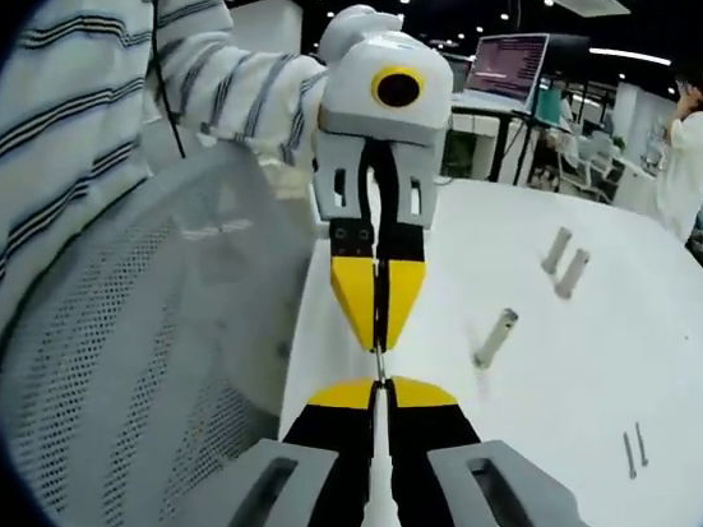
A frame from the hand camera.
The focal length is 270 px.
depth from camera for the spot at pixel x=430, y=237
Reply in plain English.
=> The estimated depth of the spot at pixel x=430, y=237 from the camera is 352mm.
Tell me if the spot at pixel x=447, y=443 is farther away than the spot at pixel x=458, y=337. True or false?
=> false
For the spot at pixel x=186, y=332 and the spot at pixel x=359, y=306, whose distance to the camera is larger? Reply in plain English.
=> When the spot at pixel x=186, y=332 and the spot at pixel x=359, y=306 are compared by camera distance, the farther is the spot at pixel x=186, y=332.
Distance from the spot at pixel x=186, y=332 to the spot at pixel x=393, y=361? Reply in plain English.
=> Taking depth into account, the spot at pixel x=393, y=361 and the spot at pixel x=186, y=332 are 164mm apart.
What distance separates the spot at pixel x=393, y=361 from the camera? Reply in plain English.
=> The range from the camera to the spot at pixel x=393, y=361 is 210mm.
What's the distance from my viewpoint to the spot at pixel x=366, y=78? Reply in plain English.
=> By my estimate, the spot at pixel x=366, y=78 is 113mm from the camera.
